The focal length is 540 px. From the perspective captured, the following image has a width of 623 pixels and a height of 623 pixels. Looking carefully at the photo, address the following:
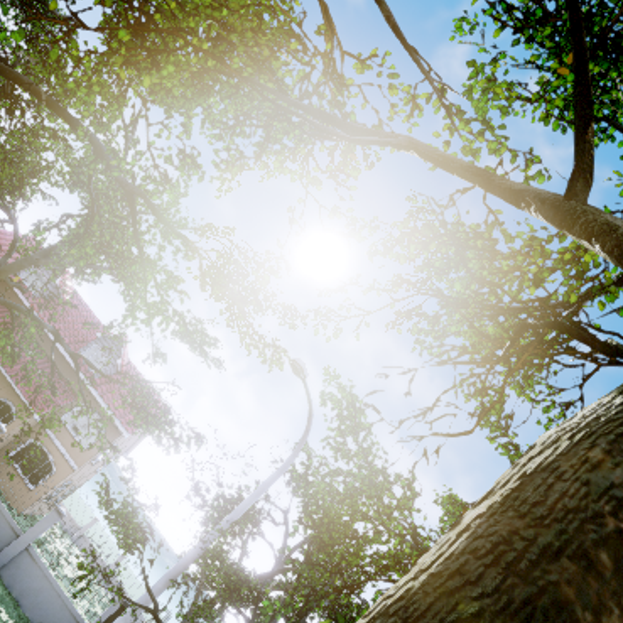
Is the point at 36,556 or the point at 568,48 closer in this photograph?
the point at 568,48

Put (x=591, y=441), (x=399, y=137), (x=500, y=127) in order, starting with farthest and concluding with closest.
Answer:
(x=500, y=127) > (x=399, y=137) > (x=591, y=441)

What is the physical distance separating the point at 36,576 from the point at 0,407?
11.2 metres

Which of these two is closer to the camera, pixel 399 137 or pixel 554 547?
pixel 554 547

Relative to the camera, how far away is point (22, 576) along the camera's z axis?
1776 cm

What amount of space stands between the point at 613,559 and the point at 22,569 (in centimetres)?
2084

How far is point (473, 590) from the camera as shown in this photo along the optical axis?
1368 mm

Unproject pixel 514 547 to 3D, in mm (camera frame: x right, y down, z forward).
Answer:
(502, 585, 1428)

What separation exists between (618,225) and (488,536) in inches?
111

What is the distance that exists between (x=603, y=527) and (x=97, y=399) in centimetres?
3069

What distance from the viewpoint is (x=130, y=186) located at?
1027cm

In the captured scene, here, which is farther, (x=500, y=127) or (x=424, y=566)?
(x=500, y=127)

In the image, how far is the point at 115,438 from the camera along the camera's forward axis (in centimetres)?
2944

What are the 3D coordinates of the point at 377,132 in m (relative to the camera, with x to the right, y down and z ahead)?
(0.80, -2.24, 6.60)

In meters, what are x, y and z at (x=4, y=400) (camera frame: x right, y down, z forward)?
(-15.34, 4.35, 26.42)

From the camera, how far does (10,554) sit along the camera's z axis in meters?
17.7

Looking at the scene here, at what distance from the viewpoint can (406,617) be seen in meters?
1.35

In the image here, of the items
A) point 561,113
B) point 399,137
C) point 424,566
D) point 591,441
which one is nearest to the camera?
point 424,566

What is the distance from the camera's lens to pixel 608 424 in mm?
1686

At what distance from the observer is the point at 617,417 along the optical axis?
1.71m

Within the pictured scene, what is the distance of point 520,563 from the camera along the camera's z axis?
4.57 feet

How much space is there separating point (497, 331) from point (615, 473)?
1209 centimetres

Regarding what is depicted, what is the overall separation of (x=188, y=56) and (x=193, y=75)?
0.61 meters
